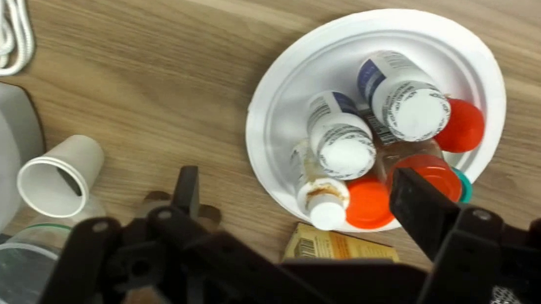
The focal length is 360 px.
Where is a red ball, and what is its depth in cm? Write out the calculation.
Pixel: (459, 138)
Endpoints: (453, 152), (471, 103)
Apparent span = √((471 - 453)² + (152 - 103)²) = 52 px
Actual span ≈ 4.2 cm
Distance = focal length × actual span / apparent span = 360 × 4.2 / 52 = 29.1 cm
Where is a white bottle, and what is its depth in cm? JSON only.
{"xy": [400, 92], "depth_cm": 24.1}
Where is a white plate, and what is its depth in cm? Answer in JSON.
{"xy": [315, 67], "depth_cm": 31.2}
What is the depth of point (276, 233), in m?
0.405
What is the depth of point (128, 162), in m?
0.380
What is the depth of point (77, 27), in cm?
32.1
